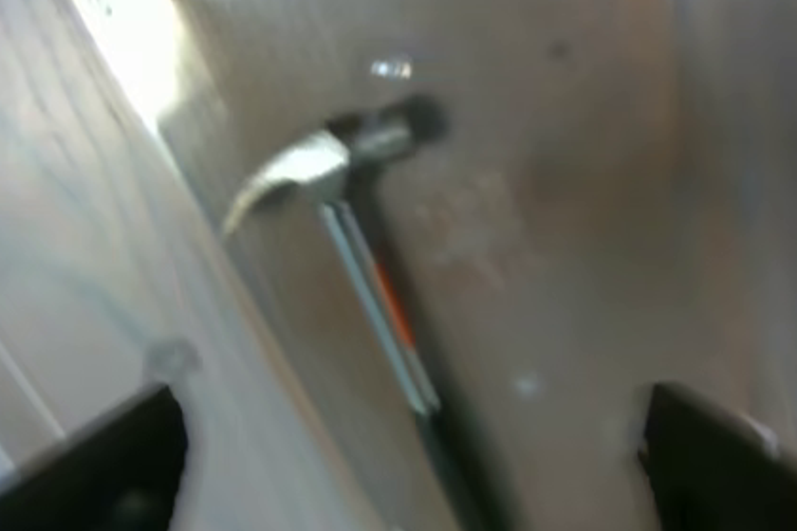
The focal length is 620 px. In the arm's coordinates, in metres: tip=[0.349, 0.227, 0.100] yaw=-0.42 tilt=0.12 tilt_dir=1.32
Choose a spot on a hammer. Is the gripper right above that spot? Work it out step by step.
Hammer: pixel (363, 141)
Where the gripper would land: (418, 211)
Gap right in the image ≈ -0.018 m
Gap up in the image ≈ 0.023 m
Image right, in the arm's axes = (cos(yaw), sin(yaw)) = (cos(-0.42), sin(-0.42)) = (0.913, -0.408)
Image up, in the arm's axes = (-sin(yaw), cos(yaw)) = (0.408, 0.913)
Move = gap right * image right + gap up * image up = -0.018 * (0.913, -0.408) + 0.023 * (0.408, 0.913) = (-0.007, 0.028) m
New position = tip + move = (0.349, 0.227) + (-0.007, 0.028) = (0.342, 0.255) m
Length of the move = sqrt((-0.007)^2 + 0.028^2) = 0.029 m
Lined up (within 0.02 m)? 0.029 >= 0.02, so no
